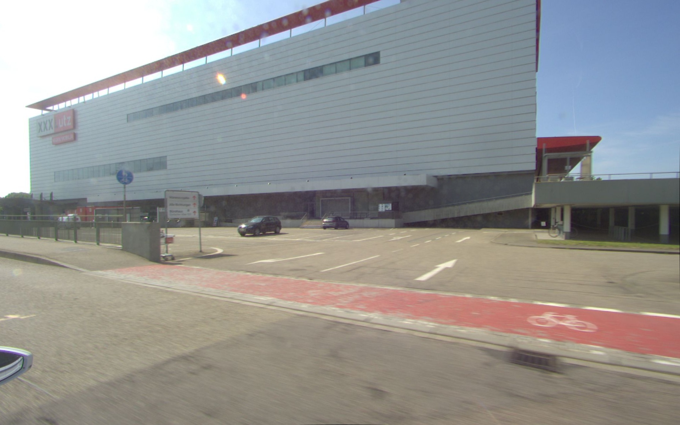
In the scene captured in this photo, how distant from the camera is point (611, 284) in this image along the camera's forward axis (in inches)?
322

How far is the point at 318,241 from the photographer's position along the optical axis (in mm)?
23180

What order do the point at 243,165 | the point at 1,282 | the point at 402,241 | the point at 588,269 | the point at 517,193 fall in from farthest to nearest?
the point at 243,165 → the point at 517,193 → the point at 402,241 → the point at 588,269 → the point at 1,282

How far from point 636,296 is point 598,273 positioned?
9.72 feet

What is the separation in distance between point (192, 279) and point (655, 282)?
36.7ft

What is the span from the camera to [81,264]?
1026 cm

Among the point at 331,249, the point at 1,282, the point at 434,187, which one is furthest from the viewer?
the point at 434,187

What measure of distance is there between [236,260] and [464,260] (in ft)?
26.6

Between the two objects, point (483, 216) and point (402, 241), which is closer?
point (402, 241)

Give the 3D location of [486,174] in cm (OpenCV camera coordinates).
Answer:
(1675, -491, 3984)

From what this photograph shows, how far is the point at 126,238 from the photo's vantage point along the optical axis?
1331cm

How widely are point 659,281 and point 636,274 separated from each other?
116 centimetres

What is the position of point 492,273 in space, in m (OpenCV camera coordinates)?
(4.21, 1.46, 9.64)

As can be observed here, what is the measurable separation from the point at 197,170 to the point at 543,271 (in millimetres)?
62244

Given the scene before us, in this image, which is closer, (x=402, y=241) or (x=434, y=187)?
(x=402, y=241)

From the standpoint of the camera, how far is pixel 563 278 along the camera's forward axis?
896cm

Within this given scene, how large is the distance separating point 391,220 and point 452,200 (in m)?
8.18

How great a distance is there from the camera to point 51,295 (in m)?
6.56

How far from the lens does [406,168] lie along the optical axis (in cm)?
4408

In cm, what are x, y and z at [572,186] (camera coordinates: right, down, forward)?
(1359, -183, 2038)

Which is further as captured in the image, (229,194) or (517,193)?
(229,194)

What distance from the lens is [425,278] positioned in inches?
353

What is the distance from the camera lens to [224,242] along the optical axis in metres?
21.2
